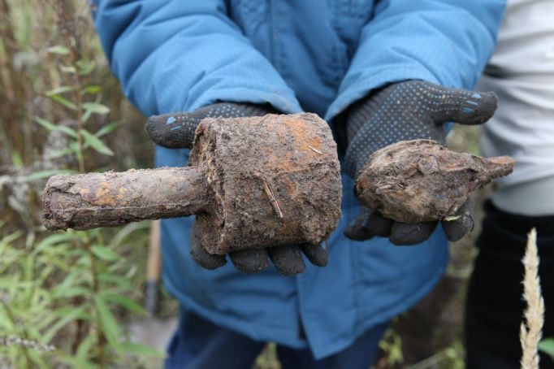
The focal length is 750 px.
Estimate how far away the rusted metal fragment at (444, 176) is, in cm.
52.7
